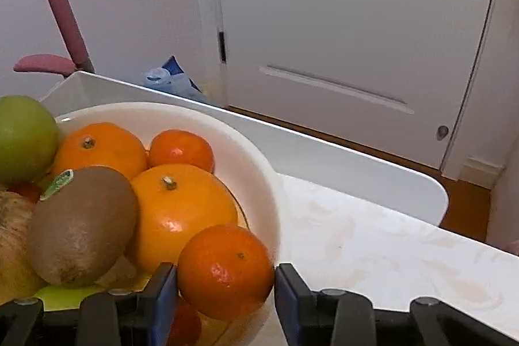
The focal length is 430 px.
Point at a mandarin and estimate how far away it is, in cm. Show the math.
Pixel: (225, 271)
Endpoints: (186, 244), (265, 300)
Span in pixels = √((265 - 186)² + (300 - 244)²) = 97 px
True span ≈ 3.2 cm
Distance from the camera = focal length × true span / span in pixels = 430 × 3.2 / 97 = 14.2 cm
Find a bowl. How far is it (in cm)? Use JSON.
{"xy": [263, 175], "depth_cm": 23.0}
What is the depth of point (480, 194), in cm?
117.3
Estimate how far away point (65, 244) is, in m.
0.150
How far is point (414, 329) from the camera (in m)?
0.081
